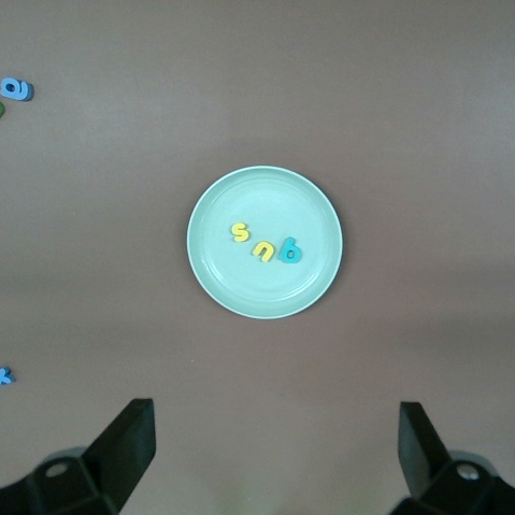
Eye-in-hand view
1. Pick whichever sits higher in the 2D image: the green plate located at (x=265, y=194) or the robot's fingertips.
The green plate located at (x=265, y=194).
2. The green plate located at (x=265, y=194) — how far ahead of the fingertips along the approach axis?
39.1cm.
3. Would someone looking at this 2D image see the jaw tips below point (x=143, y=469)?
No.
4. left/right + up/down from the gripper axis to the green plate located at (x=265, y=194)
Left: 4.1cm, then up: 10.0cm.
